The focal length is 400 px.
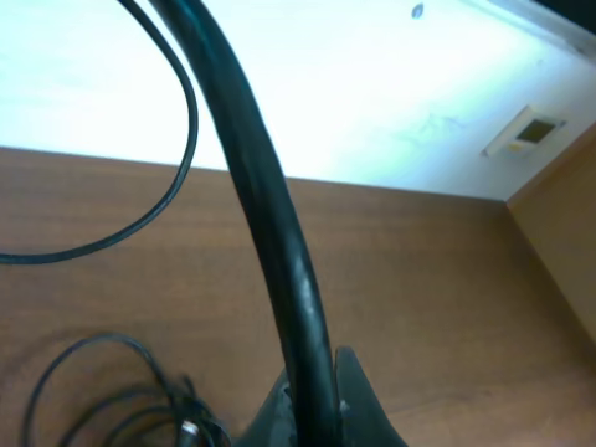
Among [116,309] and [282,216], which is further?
[116,309]

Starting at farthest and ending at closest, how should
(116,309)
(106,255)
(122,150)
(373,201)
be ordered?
(373,201)
(122,150)
(106,255)
(116,309)

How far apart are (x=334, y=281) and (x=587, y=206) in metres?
0.65

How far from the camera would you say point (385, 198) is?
2.672 ft

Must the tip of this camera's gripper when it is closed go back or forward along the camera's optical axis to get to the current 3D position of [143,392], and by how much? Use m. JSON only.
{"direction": "forward", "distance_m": 0.340}

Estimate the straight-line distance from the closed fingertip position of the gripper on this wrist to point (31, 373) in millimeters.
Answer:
426

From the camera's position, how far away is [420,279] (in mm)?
709

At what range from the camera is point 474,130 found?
2.461 ft

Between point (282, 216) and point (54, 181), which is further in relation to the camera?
point (54, 181)

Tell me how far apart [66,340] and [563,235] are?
0.98m

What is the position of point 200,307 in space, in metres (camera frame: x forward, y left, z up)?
(0.517, 0.121, -0.105)

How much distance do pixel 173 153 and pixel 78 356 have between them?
12.26 inches

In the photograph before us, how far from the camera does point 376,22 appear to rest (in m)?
0.52

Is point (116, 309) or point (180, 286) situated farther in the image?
point (180, 286)

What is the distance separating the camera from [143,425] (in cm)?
41.7

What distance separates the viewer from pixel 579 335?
80.4 cm

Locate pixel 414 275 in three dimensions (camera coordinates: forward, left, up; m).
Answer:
(0.712, -0.210, -0.093)

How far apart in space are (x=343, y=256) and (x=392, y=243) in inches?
4.86

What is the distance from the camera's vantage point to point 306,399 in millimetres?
63

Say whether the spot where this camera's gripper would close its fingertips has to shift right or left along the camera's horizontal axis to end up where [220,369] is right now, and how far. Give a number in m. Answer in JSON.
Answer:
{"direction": "left", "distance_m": 0.097}

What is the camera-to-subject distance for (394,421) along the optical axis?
0.52m

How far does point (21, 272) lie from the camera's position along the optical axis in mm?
463

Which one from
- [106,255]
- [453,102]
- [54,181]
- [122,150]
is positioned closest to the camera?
[106,255]

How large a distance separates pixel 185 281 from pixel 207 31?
0.50 meters

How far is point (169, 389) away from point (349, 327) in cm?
25.8

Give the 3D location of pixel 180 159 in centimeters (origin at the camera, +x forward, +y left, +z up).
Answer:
(63.6, 17.8, 9.8)

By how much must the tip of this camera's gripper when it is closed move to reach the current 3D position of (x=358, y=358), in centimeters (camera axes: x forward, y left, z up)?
(46.6, -7.8, -15.6)
